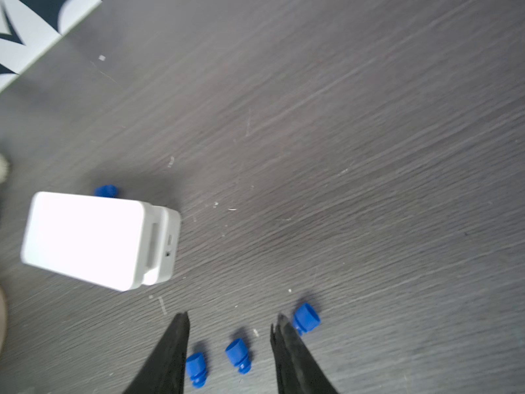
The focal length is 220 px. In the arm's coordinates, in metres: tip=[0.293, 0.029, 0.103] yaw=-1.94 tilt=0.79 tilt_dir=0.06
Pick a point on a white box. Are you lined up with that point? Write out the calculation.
White box: at (105, 241)
Where the gripper would land if lowered straight down: (284, 291)
Error right in the picture ≈ -0.134 m
Error up in the picture ≈ 0.037 m
Picture right, in the arm's axes = (cos(yaw), sin(yaw)) = (cos(-1.94), sin(-1.94)) = (-0.361, -0.933)
Picture up, in the arm's axes = (-sin(yaw), cos(yaw)) = (0.933, -0.361)
Move = error right × picture right + error up × picture up = -0.134 × (-0.361, -0.933) + 0.037 × (0.933, -0.361) = (0.083, 0.112) m
New position = tip + move = (0.293, 0.029) + (0.083, 0.112) = (0.376, 0.141) m
Distance to move = √(0.083² + 0.112²) = 0.139 m
Lined up (within 0.02 m)? 0.139 ≥ 0.02, so no
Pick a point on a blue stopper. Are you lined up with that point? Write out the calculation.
Blue stopper: at (236, 350)
Where the gripper would land if lowered straight down: (284, 291)
Error right in the picture ≈ -0.037 m
Error up in the picture ≈ -0.041 m
Picture right, in the arm's axes = (cos(yaw), sin(yaw)) = (cos(-1.94), sin(-1.94)) = (-0.361, -0.933)
Picture up, in the arm's axes = (-sin(yaw), cos(yaw)) = (0.933, -0.361)
Move = error right × picture right + error up × picture up = -0.037 × (-0.361, -0.933) + (-0.041) × (0.933, -0.361) = (-0.025, 0.049) m
New position = tip + move = (0.293, 0.029) + (-0.025, 0.049) = (0.268, 0.078) m
Distance to move = √((-0.025)² + 0.049²) = 0.055 m
Lined up (within 0.02 m)? 0.055 ≥ 0.02, so no
